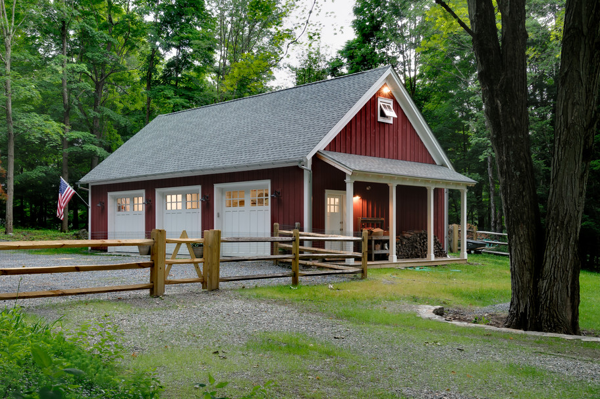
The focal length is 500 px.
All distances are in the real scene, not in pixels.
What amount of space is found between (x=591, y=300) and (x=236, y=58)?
1086 inches

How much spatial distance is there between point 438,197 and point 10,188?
771 inches

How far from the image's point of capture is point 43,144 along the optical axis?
3077 centimetres

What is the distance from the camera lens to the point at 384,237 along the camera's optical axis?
1433cm

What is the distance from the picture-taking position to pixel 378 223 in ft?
52.4

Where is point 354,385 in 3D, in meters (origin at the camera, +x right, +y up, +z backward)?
(0.44, -1.51, -4.01)

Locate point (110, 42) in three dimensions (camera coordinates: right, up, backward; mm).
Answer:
(-10946, 9083, -28928)

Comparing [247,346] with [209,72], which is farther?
[209,72]

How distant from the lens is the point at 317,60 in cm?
3218

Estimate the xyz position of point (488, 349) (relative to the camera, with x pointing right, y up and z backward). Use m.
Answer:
(2.04, -1.63, -5.33)

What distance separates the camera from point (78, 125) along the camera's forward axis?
31595mm

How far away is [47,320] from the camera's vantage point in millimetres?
6020

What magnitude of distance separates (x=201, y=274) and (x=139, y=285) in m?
1.39

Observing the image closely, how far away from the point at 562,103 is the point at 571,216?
1566 millimetres

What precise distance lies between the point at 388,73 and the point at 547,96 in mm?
12982

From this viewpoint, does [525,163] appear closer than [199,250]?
Yes

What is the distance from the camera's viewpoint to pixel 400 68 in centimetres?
3039

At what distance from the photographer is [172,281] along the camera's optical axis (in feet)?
27.1

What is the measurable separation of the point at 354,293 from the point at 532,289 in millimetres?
3247

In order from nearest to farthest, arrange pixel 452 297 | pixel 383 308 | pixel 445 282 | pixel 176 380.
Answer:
pixel 176 380 → pixel 383 308 → pixel 452 297 → pixel 445 282

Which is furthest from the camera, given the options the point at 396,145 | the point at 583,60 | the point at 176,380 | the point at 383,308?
the point at 396,145

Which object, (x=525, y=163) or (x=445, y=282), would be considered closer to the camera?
(x=525, y=163)

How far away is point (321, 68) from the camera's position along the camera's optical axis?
32610mm
